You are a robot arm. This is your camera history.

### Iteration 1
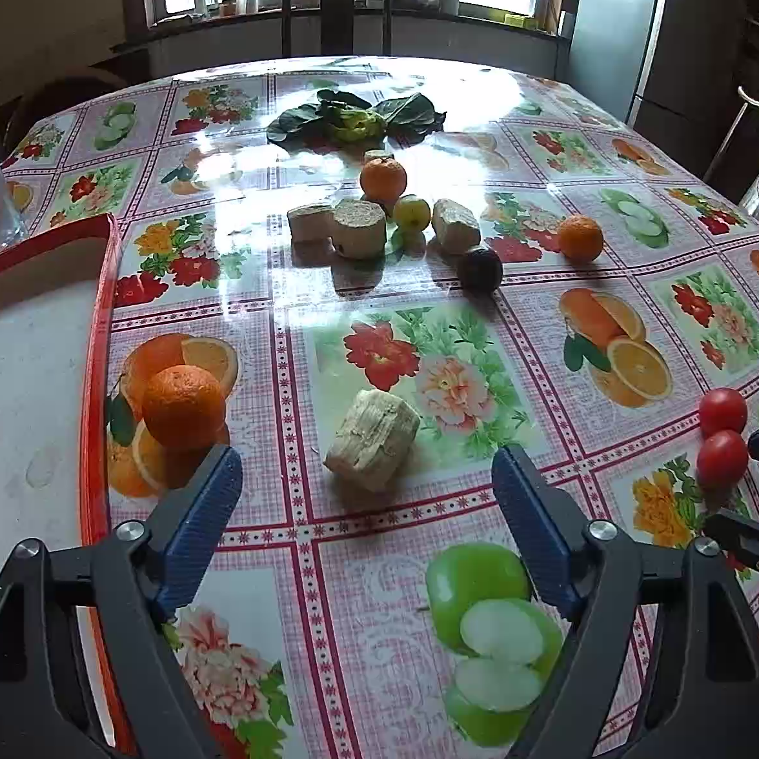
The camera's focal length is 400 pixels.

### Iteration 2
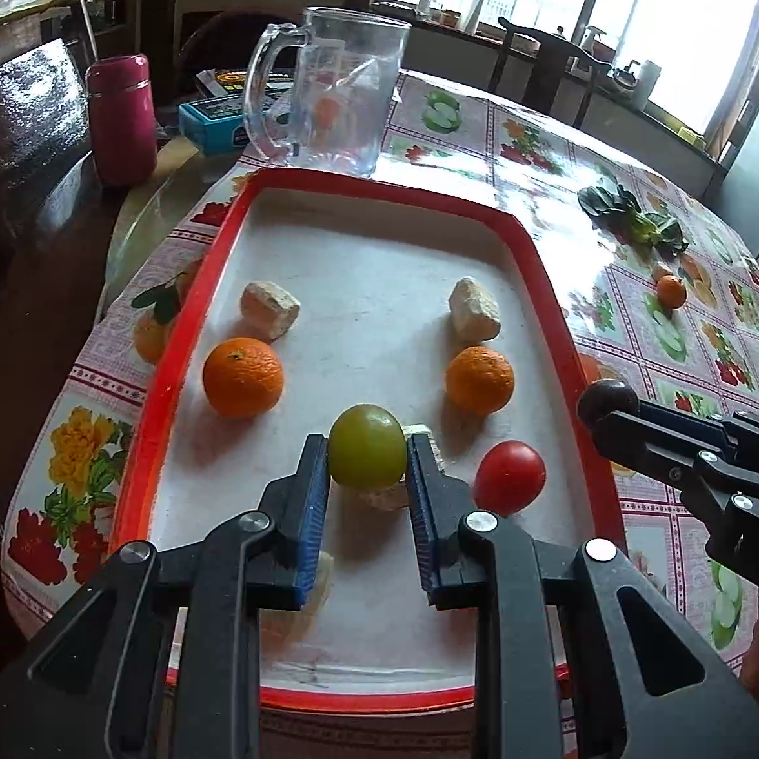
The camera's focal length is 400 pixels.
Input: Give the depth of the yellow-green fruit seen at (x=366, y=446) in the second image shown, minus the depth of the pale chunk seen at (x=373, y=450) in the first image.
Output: -2.6 centimeters
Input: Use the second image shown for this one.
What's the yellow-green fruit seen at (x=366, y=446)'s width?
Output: around 2.3 centimeters
